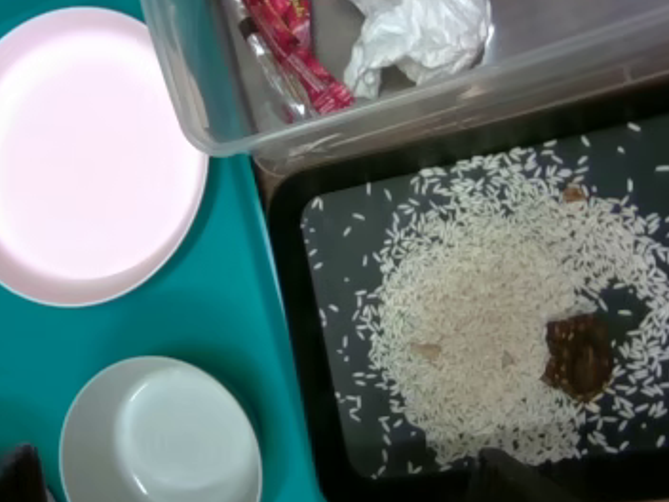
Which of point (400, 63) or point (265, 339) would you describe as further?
point (265, 339)

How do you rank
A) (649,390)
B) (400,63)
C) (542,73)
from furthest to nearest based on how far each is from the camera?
(649,390)
(400,63)
(542,73)

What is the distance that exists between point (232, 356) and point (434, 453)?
0.417 feet

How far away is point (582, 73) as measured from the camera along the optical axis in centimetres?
30.7

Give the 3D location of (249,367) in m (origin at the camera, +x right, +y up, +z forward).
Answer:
(-0.052, -0.070, 0.367)

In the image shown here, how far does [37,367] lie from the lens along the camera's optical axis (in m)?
0.389

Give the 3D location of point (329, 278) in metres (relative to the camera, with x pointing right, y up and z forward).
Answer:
(-0.004, -0.016, 0.361)

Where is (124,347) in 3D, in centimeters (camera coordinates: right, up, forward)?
(-13.4, -6.1, 38.0)

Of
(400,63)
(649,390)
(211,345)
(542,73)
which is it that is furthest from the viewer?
(211,345)

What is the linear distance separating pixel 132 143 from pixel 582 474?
316mm

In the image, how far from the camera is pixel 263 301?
0.366 m

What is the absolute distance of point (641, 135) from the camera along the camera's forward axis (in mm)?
336

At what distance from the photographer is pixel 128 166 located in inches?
14.82

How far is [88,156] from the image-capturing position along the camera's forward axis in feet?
1.251

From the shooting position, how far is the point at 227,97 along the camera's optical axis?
32.8cm

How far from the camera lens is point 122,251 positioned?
1.231 feet

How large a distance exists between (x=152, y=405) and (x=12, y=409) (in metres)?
0.109

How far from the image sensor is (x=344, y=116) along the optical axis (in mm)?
261

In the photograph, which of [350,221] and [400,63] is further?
[350,221]

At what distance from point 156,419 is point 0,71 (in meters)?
0.248

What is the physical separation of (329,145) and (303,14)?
0.082m

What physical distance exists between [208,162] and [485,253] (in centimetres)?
16.3

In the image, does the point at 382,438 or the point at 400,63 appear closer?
the point at 400,63
